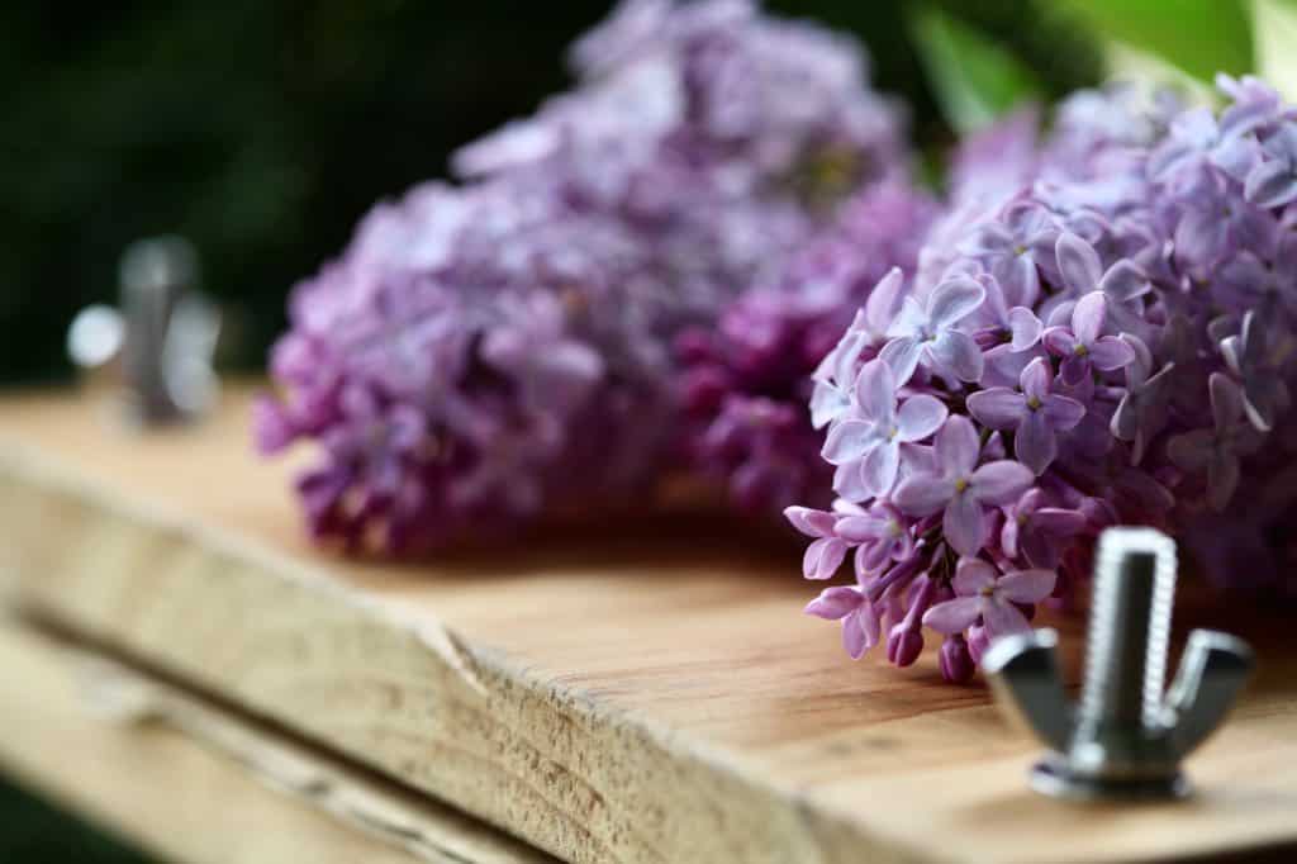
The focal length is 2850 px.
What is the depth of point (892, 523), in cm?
26.6
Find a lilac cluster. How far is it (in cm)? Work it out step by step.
Pixel: (788, 350)
Endpoints: (712, 478), (892, 181)
Apparent size = sqrt((892 - 712)^2 + (478 - 181)^2) = 347 px
Actual size ≈ 4.2 cm
Depth = focal length * actual size / apparent size = 2850 * 4.2 / 347 = 34.5 cm
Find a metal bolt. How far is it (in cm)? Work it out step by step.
Pixel: (1121, 682)
Endpoints: (1079, 798), (1170, 539)
Apparent size = sqrt((1170 - 1079)^2 + (798 - 539)^2) = 275 px
Actual size ≈ 2.3 cm
Depth = focal length * actual size / apparent size = 2850 * 2.3 / 275 = 23.8 cm
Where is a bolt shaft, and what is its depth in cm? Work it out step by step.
Pixel: (1129, 630)
Endpoints: (1119, 725), (1139, 528)
Apparent size = sqrt((1139 - 1119)^2 + (725 - 528)^2) = 198 px
Actual size ≈ 1.6 cm
Depth = focal length * actual size / apparent size = 2850 * 1.6 / 198 = 23.0 cm
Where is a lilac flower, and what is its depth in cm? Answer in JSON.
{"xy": [961, 487], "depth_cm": 26.4}
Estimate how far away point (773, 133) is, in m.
0.44
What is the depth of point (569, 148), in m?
0.40
